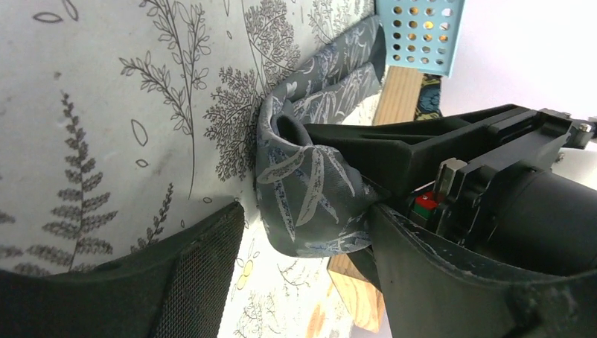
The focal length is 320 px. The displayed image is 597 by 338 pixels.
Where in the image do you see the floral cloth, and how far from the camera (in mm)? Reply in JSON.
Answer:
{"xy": [98, 98], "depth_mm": 81}

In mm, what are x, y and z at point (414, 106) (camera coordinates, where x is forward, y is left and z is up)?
(435, -158, 85)

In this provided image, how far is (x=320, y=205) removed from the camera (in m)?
0.13

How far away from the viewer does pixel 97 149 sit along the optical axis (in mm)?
83

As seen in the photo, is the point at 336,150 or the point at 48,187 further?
the point at 336,150

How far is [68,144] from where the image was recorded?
0.08 m

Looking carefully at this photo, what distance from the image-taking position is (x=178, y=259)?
3.22 inches

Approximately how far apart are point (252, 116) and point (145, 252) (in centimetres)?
8.0

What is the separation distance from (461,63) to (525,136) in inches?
20.68

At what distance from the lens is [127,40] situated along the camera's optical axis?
0.279 ft

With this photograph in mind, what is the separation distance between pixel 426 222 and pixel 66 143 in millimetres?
115

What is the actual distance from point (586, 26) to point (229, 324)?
0.62 metres

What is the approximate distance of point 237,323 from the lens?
0.17m

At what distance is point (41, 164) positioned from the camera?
2.83 inches

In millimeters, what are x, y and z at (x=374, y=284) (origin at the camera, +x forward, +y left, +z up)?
(156, -37, -56)

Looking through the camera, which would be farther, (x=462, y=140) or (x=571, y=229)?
(x=462, y=140)

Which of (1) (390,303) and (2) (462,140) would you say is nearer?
(1) (390,303)

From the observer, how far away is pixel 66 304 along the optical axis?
0.159ft

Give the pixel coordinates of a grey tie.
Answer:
(307,187)
